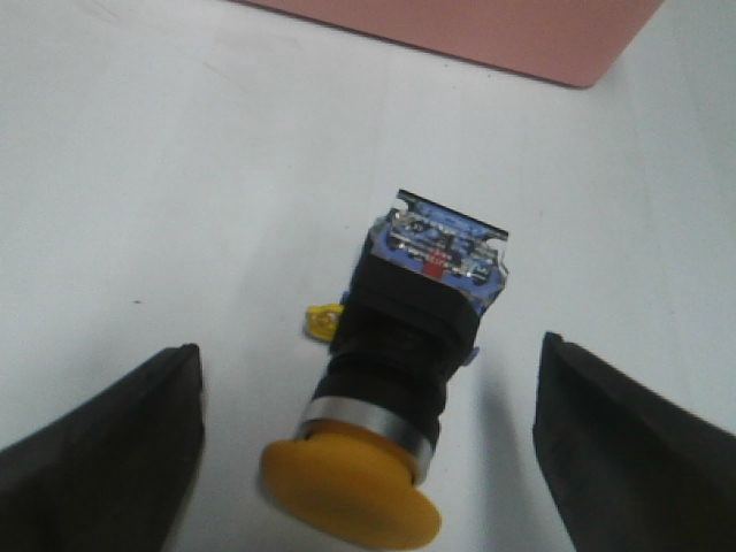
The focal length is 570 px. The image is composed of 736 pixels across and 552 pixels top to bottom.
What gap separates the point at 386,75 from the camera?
206 millimetres

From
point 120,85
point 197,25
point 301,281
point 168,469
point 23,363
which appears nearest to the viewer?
point 168,469

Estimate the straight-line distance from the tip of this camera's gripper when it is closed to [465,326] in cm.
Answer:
2.7

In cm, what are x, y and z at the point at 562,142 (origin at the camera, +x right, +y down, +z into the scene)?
(7.1, -4.0, 20.8)

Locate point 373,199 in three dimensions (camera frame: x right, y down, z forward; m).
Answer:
(0.001, -0.017, 0.176)

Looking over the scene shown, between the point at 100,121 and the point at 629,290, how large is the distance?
0.170 m

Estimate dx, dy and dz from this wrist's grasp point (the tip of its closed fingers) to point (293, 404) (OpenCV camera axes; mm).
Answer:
(-18, 4, 22)

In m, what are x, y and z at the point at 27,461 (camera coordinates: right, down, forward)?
(-0.043, 0.026, 0.072)

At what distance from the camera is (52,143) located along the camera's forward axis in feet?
0.535

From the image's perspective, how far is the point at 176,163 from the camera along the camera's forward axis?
16.8 cm

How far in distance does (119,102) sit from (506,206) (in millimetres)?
126

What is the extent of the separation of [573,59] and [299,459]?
0.180m

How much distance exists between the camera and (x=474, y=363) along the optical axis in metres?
0.154

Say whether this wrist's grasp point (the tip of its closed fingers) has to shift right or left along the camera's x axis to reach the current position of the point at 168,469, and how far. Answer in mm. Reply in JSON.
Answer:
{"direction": "left", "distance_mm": 33}

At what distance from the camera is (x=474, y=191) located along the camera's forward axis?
18.7 cm

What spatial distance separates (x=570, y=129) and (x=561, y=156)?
16mm

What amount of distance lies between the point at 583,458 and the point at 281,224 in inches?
4.02

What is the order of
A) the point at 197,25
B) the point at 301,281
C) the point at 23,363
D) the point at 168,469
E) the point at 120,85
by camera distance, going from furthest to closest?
the point at 197,25, the point at 120,85, the point at 301,281, the point at 23,363, the point at 168,469

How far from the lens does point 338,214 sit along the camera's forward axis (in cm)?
17.0

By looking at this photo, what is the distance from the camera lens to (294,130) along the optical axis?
0.184 meters

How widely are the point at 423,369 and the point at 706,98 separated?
0.680ft

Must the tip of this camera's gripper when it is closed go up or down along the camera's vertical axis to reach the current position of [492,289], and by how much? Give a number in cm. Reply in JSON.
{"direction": "up", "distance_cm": 2.5}

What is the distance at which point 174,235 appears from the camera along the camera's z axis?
15.6 centimetres

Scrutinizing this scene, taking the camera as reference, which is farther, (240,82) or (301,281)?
(240,82)

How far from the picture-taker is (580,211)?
7.57 inches

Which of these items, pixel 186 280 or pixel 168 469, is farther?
pixel 186 280

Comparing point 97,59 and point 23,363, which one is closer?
point 23,363
